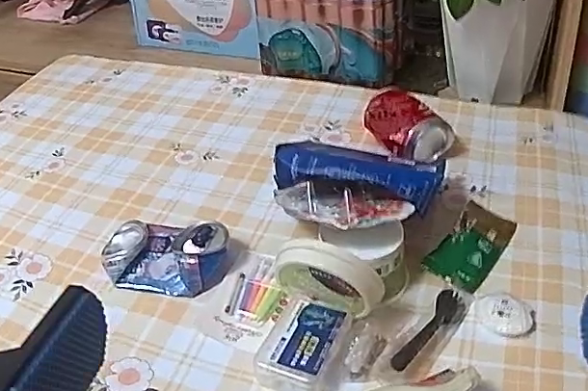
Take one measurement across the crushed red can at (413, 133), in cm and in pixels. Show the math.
Physical span ~ 10.9 cm
Edge pixels: (371, 98), (442, 158)
Span in pixels = sqrt((442 - 371)**2 + (158 - 98)**2) = 93 px
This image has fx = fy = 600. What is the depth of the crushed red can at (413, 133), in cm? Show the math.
Distance = focal length * physical span / span in pixels = 600 * 10.9 / 93 = 70.3 cm
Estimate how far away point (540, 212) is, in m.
0.598
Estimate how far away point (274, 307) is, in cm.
47.8
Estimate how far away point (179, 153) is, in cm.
68.8
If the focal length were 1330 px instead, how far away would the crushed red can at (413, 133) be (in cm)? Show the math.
Distance = focal length * physical span / span in pixels = 1330 * 10.9 / 93 = 155.9 cm
